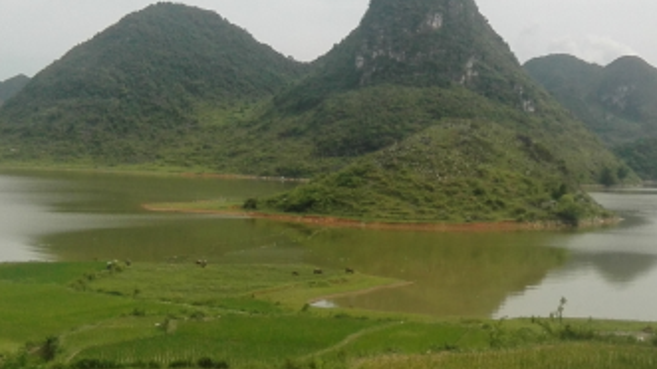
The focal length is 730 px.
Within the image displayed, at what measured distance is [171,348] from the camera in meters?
15.3

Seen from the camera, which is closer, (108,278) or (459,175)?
(108,278)

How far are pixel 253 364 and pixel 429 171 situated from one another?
155 feet

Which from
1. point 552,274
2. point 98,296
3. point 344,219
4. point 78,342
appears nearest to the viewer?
point 78,342

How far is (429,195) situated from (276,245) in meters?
20.1

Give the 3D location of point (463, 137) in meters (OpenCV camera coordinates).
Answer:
(13.42, -4.54, 71.66)

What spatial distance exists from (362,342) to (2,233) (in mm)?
27109

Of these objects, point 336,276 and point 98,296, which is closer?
point 98,296

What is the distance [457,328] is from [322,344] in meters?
3.98

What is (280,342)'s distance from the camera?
53.7 feet

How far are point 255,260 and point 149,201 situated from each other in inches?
1159

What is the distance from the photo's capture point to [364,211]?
172 feet

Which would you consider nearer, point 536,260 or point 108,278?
point 108,278

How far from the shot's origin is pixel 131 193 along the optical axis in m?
67.2

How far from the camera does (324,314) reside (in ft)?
66.6

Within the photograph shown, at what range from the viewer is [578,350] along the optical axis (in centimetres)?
1387

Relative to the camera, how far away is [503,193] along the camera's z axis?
57.1m

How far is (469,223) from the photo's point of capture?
2000 inches

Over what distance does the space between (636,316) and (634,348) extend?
30.3 feet

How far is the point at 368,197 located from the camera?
54.5 metres

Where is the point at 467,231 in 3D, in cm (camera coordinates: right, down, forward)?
(938, 317, 4844)

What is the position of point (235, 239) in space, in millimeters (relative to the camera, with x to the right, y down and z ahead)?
(-4862, 2962, 39547)

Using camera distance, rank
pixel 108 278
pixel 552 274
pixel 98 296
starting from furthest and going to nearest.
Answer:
pixel 552 274 > pixel 108 278 > pixel 98 296
